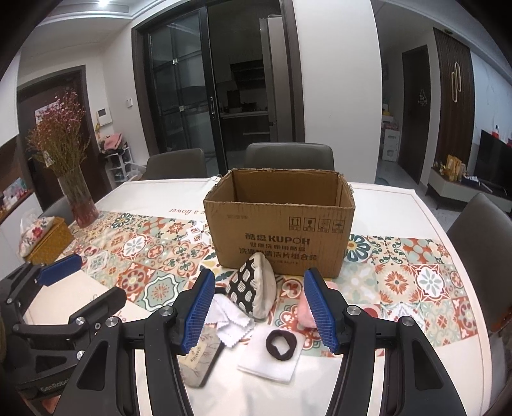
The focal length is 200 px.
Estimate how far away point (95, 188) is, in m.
1.616
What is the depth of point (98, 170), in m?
1.607
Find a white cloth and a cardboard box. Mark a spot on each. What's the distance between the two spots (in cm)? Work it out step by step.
White cloth: at (256, 360), depth ≈ 23.0 cm
Cardboard box: at (296, 217), depth ≈ 27.7 cm
Gap in the image plane ≈ 21.1 cm
Depth gap = 27.7 - 23.0 = 4.7 cm
Straight-line distance = √(gap in the image plane² + depth gap²) = √(21.1² + 4.7²) = 21.6 cm
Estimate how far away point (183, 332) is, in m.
0.068
